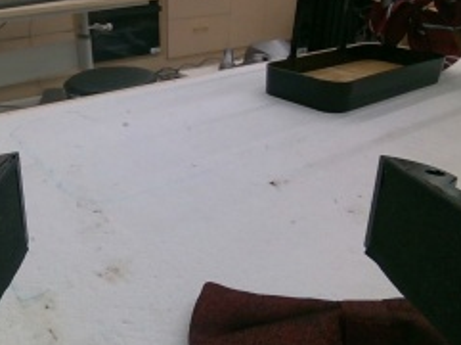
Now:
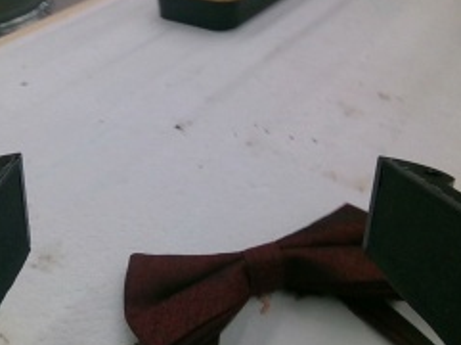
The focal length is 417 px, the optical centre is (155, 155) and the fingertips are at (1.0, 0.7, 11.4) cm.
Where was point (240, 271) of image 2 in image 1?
[334, 319]
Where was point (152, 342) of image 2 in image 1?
out of view
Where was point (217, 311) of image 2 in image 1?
out of view
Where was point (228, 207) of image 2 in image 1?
[322, 265]
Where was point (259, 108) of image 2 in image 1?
[364, 181]
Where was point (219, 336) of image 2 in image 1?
out of view
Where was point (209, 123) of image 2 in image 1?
[307, 185]
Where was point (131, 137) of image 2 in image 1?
[221, 183]
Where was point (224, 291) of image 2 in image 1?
[313, 335]
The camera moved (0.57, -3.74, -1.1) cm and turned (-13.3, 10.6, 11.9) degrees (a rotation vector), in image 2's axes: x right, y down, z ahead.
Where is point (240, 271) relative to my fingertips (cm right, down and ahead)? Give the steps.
Match in image 1: (334, 319)
Lens distortion: small
With the camera's turn undone = (334, 319) rotated by (13.3, -10.6, -11.9) degrees = (259, 181)
Disparity in y = 181 - 271 = -90 px
Pixels from centre = 181 - 155 = 26 px
Depth = (focal length × move down - pixels from centre × move ahead) / disparity = (417 × (-3.74) - 26 × (-1.1)) / (-90) = (-1559.58 - (-28.6)) / (-90) = -1530.98 / (-90) = 17.0 cm
Right of the camera = (x - centre x) × depth / focal length = (240 - 155) × 17.0 / 417 = 3.5 cm
Down from the camera = (y - centre y) × depth / focal length = (271 - 155) × 17.0 / 417 = 4.7 cm
Offset = (right, down, depth) - fingertips = (3.5, 4.7, 17.0) - (1.0, 0.7, 11.4) = (2.5, 4.0, 5.6) cm
Would closing now pinch that exact spot? no
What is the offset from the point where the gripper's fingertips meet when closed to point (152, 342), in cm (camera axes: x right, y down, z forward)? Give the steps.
Match in image 1: out of view, so can't triangulate
Depth by eye ≈ 15.6 cm
Right of the camera = (x - centre x) × depth / focal length = (152 - 155) × 15.6 / 417 = -0.1 cm
Down from the camera = (y - centre y) × depth / focal length = (342 - 155) × 15.6 / 417 = 7.0 cm
Offset = (right, down, depth) - fingertips = (-0.1, 7.0, 15.6) - (1.0, 0.7, 11.4) = (-1.1, 6.3, 4.2) cm
Would closing now pinch that exact spot? no
